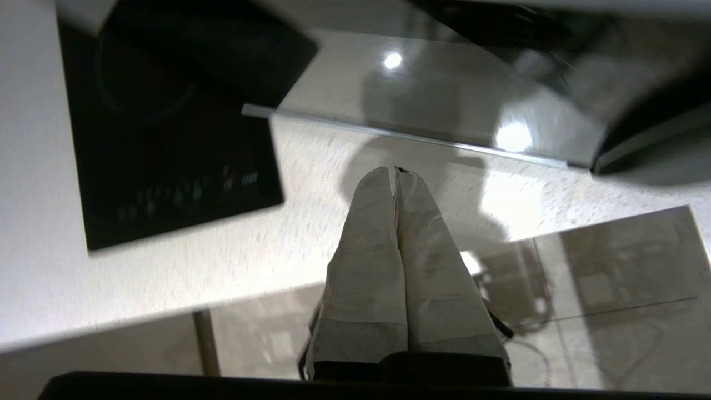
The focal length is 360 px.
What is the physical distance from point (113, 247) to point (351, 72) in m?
0.418

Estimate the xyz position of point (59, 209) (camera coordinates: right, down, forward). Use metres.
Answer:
(-0.460, 0.013, 0.544)

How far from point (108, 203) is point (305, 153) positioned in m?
0.318

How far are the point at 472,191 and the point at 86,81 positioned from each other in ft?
1.901

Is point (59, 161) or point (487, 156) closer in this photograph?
point (487, 156)

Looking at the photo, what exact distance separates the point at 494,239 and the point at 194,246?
369 mm

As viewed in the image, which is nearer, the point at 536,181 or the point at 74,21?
the point at 536,181

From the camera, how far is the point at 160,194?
1.584ft

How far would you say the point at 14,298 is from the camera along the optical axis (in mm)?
566

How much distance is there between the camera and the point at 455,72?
0.373 m

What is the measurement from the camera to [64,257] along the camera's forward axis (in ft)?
1.764

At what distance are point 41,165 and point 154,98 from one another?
0.806ft

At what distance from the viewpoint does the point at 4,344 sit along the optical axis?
0.570 meters

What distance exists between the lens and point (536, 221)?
348 millimetres

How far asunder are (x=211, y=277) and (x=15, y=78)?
49.8 cm

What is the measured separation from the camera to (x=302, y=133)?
0.424 m

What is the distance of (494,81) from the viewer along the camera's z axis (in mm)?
359

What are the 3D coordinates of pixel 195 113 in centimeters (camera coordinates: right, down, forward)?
(-21.3, -11.5, 46.8)

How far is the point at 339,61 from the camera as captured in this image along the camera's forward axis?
1.343 ft

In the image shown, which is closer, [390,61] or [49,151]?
[390,61]

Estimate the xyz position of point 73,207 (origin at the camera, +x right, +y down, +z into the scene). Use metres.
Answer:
(-0.432, 0.011, 0.536)
